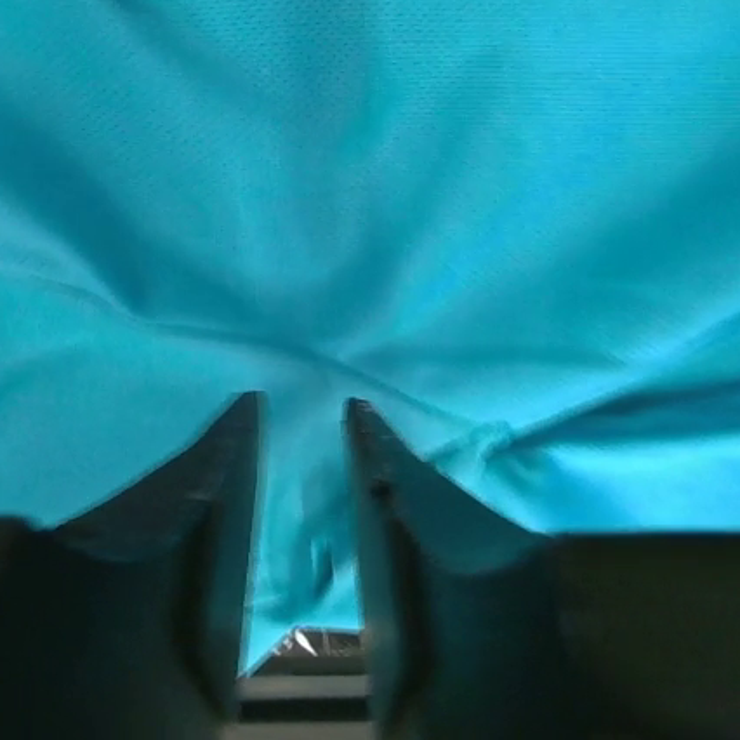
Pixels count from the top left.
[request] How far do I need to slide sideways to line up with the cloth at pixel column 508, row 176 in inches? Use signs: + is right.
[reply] 1.9
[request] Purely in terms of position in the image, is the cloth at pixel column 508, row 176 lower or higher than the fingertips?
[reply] higher
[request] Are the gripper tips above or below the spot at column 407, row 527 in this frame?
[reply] above
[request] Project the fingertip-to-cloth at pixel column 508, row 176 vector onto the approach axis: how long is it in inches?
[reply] 1.9
